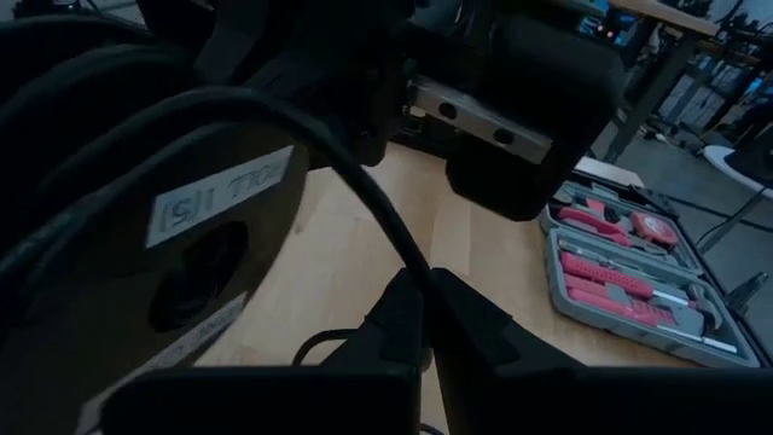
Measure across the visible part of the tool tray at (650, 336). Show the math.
Actual size: about 20.4 cm
Edge pixels: (546, 264), (742, 335)
Size in the image = sqrt((742 - 546)^2 + (335 - 264)^2) = 208 px
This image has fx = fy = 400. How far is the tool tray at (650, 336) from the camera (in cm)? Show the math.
Depth = focal length * actual size / size in the image = 400 * 20.4 / 208 = 39.2 cm
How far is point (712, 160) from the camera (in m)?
1.43
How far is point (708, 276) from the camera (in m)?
0.48
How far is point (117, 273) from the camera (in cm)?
5.8
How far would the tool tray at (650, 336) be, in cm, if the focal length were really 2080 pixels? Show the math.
Depth = focal length * actual size / size in the image = 2080 * 20.4 / 208 = 204.0 cm
